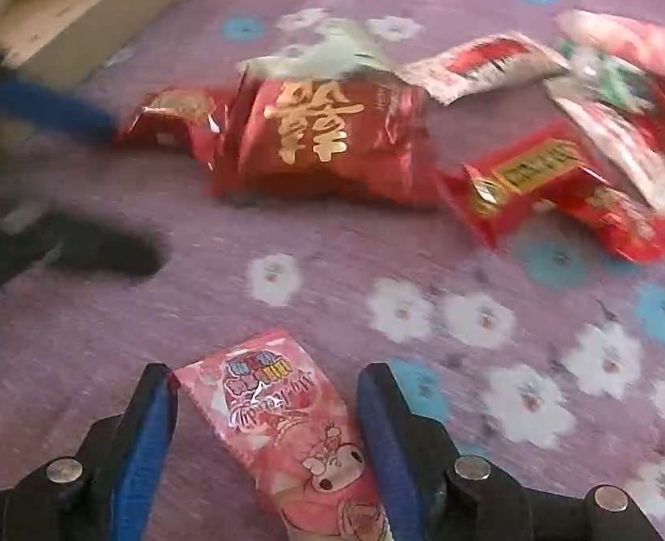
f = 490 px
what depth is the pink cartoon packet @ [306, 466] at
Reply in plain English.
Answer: Roughly 10.3 centimeters.
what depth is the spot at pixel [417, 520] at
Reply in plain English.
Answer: Roughly 6.9 centimeters.
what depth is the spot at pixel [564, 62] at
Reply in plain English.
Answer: Roughly 18.1 centimeters.
